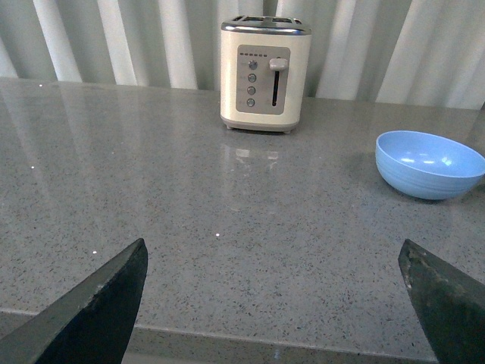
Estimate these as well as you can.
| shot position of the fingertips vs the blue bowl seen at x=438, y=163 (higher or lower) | lower |
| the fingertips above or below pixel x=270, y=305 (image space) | above |
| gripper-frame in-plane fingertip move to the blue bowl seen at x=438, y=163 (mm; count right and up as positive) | +277, -119 |
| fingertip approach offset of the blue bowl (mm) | 316 |
